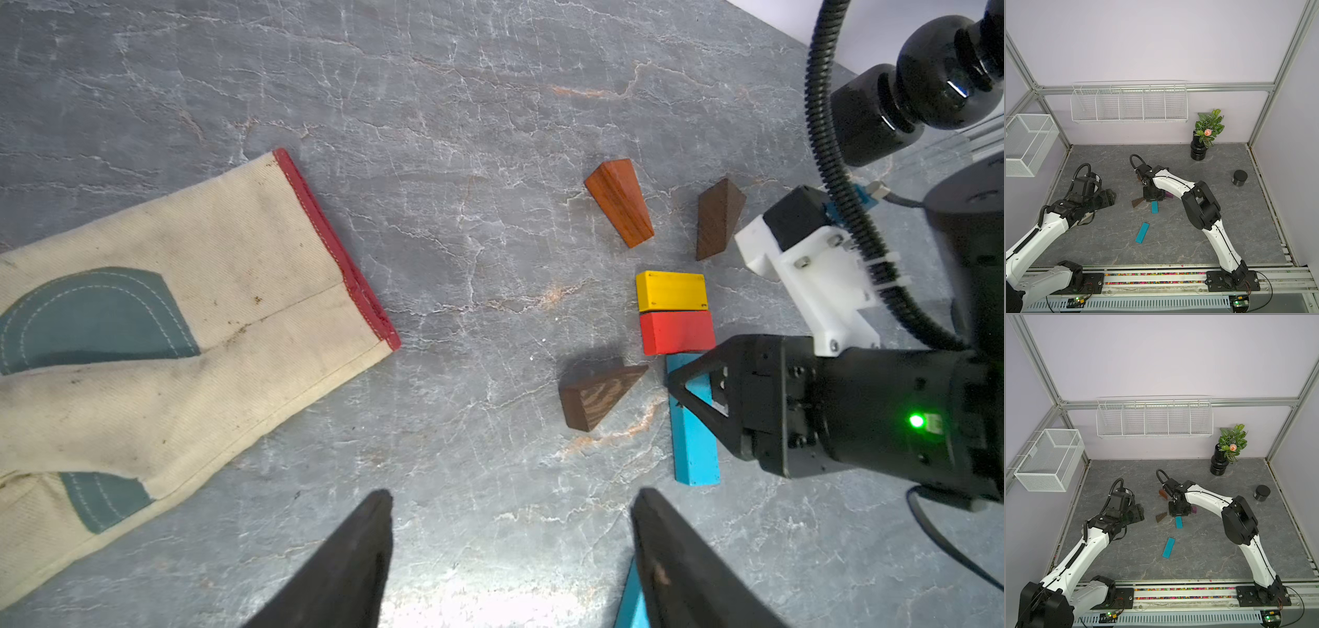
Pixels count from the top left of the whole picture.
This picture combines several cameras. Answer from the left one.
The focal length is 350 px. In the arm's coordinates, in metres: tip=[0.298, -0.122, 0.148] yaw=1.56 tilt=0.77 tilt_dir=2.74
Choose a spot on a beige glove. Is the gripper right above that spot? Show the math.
Beige glove: at (163, 336)
Spot straight below the gripper: (432, 446)
Error right in the picture ≈ -0.139 m
Error up in the picture ≈ 0.057 m
Picture right, in the arm's axes = (cos(yaw), sin(yaw)) = (cos(1.56), sin(1.56)) = (0.011, 1.000)
Picture up, in the arm's axes = (-sin(yaw), cos(yaw)) = (-1.000, 0.011)
Move = error right · picture right + error up · picture up = -0.139 · (0.011, 1.000) + 0.057 · (-1.000, 0.011) = (-0.059, -0.138) m
Goal = tip + move = (0.298, -0.122) + (-0.059, -0.138) = (0.239, -0.260) m
Length of the move = √((-0.059)² + (-0.138)²) = 0.150 m
Lined up (within 0.02 m)? 0.150 ≥ 0.02, so no
